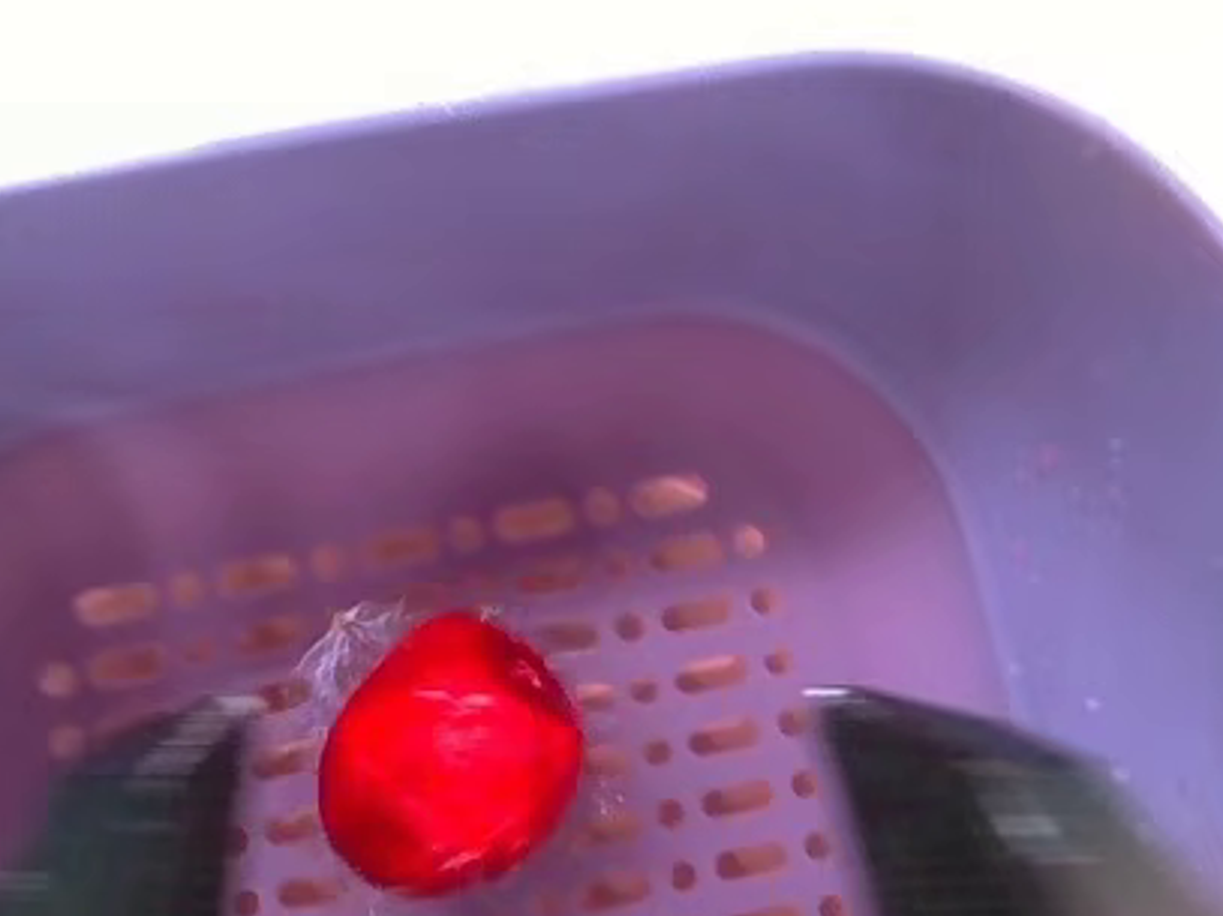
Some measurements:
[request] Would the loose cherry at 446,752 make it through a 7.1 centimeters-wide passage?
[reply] Yes
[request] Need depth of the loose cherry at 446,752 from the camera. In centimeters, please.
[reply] 12.0
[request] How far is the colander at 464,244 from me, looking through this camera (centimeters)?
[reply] 10.5
